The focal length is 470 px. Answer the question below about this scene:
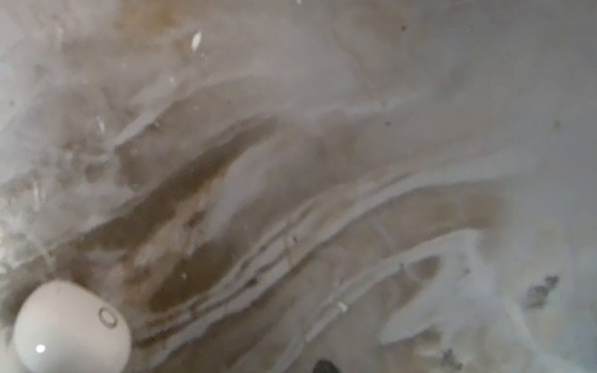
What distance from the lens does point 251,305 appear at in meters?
0.102

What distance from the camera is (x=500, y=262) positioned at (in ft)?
0.391

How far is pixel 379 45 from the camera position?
94mm

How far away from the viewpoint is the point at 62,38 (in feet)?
0.241

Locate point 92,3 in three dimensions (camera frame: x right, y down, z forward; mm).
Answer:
(-36, -30, 73)

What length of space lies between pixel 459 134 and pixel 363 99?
23mm

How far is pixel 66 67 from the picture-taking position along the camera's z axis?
75 mm

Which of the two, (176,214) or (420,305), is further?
(420,305)

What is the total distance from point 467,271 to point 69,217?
87 mm

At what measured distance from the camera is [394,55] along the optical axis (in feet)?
0.313

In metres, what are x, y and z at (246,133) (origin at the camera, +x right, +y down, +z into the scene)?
(-0.011, -0.010, 0.090)

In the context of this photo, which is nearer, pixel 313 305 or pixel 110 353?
pixel 110 353

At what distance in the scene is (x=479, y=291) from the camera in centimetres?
12.0

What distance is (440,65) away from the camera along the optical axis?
99 mm

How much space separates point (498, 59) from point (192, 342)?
0.273 ft

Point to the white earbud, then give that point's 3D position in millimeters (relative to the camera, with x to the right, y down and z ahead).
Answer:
(71, 346), at (-41, 27, 82)

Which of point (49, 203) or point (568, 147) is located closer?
point (49, 203)

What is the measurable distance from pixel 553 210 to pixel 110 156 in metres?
0.097
